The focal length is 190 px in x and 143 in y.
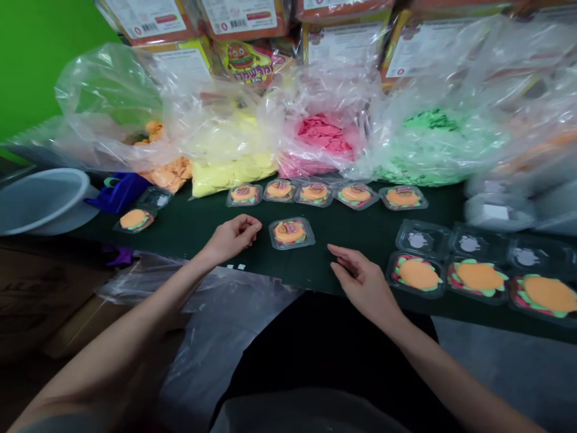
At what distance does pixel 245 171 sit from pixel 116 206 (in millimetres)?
369

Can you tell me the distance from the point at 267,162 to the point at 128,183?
0.394 m

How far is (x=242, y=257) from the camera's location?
1.314ft

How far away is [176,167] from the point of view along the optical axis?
0.536 meters

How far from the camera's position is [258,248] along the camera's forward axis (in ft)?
1.342

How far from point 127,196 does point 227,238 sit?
1.352 ft

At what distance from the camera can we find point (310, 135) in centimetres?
52.7

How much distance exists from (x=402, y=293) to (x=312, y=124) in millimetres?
592

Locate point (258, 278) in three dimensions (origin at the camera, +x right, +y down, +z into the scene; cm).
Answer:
(-12.7, 33.8, 77.4)

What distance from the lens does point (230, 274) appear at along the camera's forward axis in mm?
801

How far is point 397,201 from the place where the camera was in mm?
411

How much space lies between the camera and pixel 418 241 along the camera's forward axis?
384 millimetres

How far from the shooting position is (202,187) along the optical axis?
0.486 meters

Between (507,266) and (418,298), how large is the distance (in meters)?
0.172

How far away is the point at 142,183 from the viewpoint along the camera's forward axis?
0.531 meters

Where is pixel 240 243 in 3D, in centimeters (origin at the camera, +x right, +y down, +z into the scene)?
(-8.5, 6.1, 32.4)

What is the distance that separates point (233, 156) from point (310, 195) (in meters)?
0.259

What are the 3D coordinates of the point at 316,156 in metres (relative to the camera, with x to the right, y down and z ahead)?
(0.058, -0.170, 0.395)
